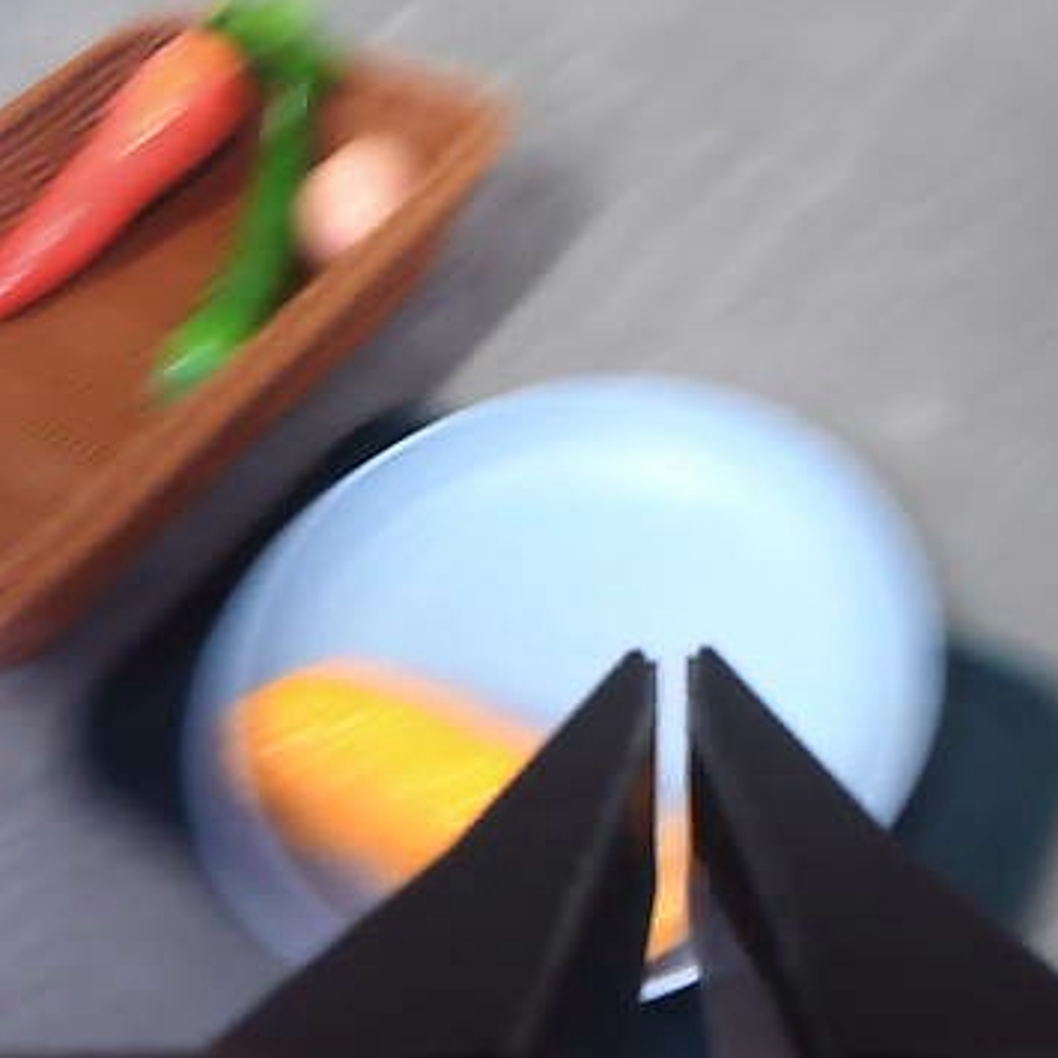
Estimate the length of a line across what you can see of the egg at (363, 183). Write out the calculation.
Real span ≈ 5.6 cm
Endpoints: (296, 231), (411, 151)
Span in pixels = sqrt((411 - 296)^2 + (231 - 151)^2) = 140 px
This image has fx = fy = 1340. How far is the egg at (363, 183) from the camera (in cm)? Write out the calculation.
Distance from the camera = focal length * real span / span in pixels = 1340 * 5.6 / 140 = 53.6 cm
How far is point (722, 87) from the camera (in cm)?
65.1
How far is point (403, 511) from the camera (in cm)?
43.2
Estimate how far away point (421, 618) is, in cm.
41.6
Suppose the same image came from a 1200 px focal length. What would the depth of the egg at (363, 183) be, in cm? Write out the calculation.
Distance from the camera = focal length * real span / span in pixels = 1200 * 5.6 / 140 = 48.0 cm
